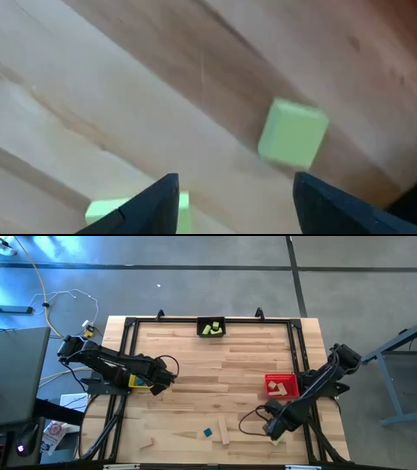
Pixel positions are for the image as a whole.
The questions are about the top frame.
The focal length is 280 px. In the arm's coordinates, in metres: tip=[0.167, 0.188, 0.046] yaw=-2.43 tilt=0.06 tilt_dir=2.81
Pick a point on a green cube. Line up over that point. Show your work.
Green cube: pixel (293, 135)
Where the gripper would land: (229, 128)
Gap right in the image: about 0.038 m
Gap up in the image: about -0.005 m
Image right, in the arm's axes = (cos(yaw), sin(yaw)) = (cos(-2.43), sin(-2.43)) = (-0.757, -0.653)
Image up, in the arm's axes = (-sin(yaw), cos(yaw)) = (0.653, -0.757)
Move = gap right * image right + gap up * image up = 0.038 * (-0.757, -0.653) + (-0.005) * (0.653, -0.757) = (-0.032, -0.021) m
New position = tip + move = (0.167, 0.188) + (-0.032, -0.021) = (0.135, 0.167) m
Length of the move = sqrt((-0.032)^2 + (-0.021)^2) = 0.038 m
Lined up to begin with (within 0.02 m)? 0.038 >= 0.02, so no
